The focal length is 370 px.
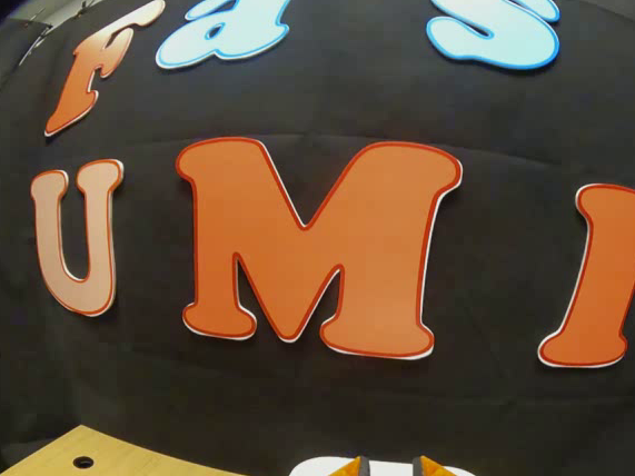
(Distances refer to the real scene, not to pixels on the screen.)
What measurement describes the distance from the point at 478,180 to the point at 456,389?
32.8 cm

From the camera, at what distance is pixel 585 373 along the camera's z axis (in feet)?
1.283

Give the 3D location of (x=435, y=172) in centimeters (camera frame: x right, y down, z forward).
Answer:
(13.7, -9.4, 41.6)

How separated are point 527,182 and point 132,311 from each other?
0.630m

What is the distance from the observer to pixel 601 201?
371 millimetres

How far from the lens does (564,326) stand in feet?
1.289

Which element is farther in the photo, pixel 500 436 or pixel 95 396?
pixel 95 396

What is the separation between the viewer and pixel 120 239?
1.734 ft

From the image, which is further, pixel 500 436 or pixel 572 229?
pixel 500 436

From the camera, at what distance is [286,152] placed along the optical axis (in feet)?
1.487

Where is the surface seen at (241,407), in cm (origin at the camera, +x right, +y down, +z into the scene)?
(-13.7, 30.6, 52.6)

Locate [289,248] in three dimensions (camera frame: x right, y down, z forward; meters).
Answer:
(-0.035, 0.014, 0.454)

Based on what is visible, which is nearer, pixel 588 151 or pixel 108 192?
pixel 588 151

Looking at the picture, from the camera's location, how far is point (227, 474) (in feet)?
2.014

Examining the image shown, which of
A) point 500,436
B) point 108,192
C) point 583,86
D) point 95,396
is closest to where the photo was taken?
point 583,86

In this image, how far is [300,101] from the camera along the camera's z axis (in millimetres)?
451

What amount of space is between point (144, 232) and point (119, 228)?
58 millimetres

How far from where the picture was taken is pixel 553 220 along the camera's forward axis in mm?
391

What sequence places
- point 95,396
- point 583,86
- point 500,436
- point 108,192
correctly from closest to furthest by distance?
point 583,86 → point 500,436 → point 108,192 → point 95,396

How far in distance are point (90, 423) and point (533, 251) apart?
3.410 feet

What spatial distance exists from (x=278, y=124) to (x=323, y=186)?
0.386 feet

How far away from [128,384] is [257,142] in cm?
55.1

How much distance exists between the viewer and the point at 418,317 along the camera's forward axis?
0.430m
